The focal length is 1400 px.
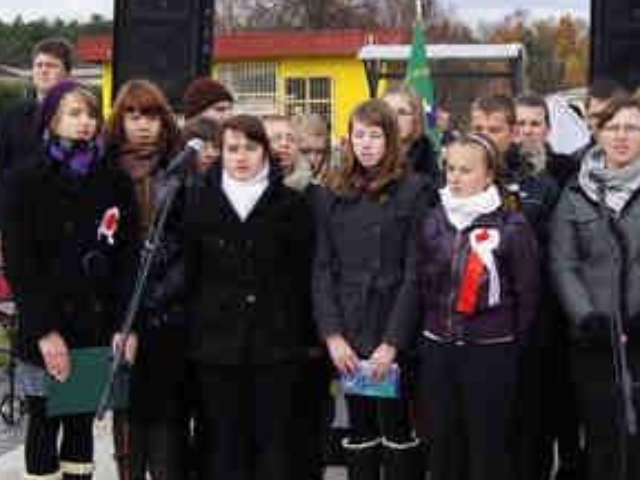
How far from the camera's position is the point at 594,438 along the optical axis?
5.32 m

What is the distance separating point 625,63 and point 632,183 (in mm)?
2943

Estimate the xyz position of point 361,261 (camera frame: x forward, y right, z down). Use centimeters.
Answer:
(533, 16, 8)

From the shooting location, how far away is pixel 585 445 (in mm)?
6050

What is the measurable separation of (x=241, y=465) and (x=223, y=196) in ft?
3.52

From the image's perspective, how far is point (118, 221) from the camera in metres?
5.47

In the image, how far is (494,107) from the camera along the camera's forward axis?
19.8ft

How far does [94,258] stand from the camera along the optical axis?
5407 mm

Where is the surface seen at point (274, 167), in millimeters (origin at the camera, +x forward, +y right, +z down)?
(5522, -175, -282)

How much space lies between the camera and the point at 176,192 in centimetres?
499

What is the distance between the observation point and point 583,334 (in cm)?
505

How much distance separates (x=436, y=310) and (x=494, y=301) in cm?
24

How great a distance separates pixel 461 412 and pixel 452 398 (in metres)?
0.06

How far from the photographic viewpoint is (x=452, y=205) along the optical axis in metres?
5.11

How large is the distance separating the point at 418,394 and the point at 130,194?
4.51 ft

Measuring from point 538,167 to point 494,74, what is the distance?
58.2ft

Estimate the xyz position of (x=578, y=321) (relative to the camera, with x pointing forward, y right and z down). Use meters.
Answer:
(5.06, 0.95, 0.30)

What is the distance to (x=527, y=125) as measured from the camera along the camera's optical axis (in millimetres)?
6338
